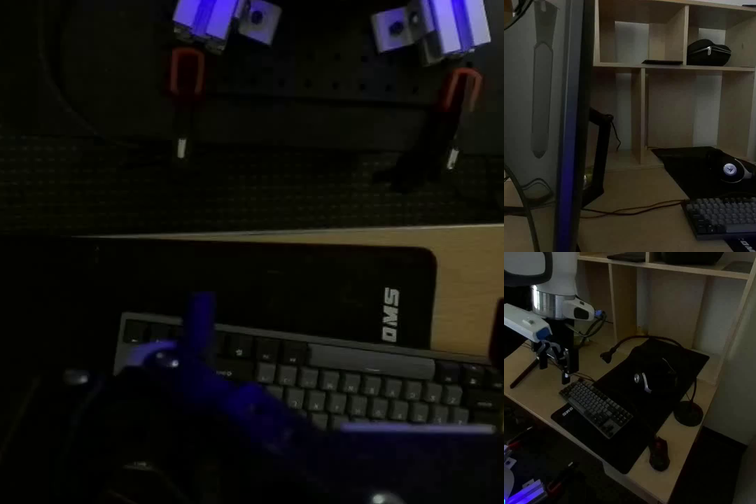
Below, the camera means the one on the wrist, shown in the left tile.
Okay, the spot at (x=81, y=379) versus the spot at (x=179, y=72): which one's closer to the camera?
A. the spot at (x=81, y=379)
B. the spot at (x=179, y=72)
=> A
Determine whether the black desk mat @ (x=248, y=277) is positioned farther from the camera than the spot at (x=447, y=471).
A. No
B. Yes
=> B
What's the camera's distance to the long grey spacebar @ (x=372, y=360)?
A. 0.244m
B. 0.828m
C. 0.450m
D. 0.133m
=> C
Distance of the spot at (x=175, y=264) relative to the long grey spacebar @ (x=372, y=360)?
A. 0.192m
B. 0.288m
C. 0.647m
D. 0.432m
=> A
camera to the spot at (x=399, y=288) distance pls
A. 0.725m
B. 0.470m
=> B
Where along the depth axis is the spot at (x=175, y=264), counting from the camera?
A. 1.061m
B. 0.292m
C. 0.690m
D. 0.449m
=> D
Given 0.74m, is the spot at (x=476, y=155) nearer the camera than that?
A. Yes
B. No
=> A
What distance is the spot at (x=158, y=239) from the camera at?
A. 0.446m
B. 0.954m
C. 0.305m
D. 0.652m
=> A
